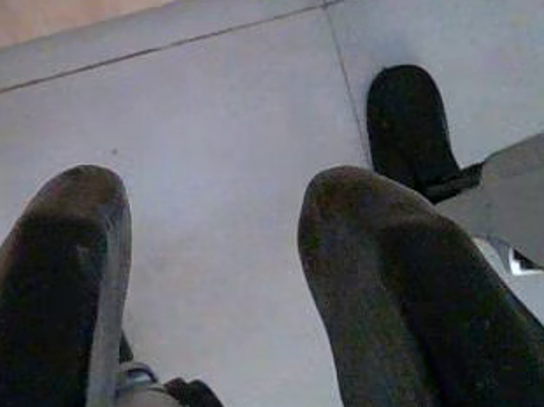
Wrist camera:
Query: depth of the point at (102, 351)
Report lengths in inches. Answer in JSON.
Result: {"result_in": 2.7}
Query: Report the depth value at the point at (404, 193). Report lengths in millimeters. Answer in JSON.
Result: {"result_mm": 90}
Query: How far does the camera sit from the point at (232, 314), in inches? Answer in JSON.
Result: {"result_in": 25.8}
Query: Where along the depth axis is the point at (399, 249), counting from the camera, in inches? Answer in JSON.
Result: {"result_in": 3.0}
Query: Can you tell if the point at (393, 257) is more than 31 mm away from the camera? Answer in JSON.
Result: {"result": true}
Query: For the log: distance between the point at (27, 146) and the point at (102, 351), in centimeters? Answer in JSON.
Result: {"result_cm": 56.6}
